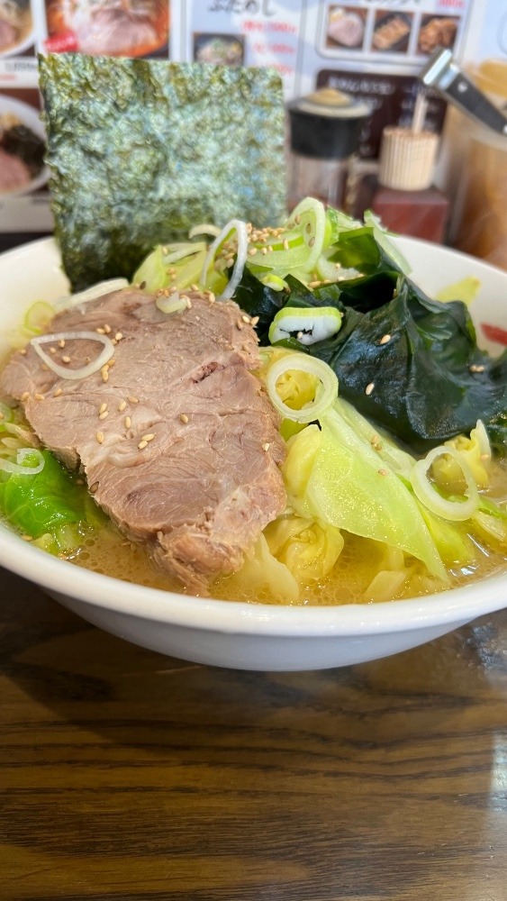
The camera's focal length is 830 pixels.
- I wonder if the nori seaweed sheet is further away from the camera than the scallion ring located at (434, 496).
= Yes.
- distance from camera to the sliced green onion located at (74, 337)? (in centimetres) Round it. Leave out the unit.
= 31
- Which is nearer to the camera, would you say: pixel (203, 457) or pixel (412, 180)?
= pixel (203, 457)
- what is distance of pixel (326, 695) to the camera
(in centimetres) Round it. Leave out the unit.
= 28
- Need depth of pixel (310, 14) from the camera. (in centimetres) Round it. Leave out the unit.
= 45
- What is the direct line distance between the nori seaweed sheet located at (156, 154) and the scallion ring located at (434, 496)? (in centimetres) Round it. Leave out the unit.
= 20
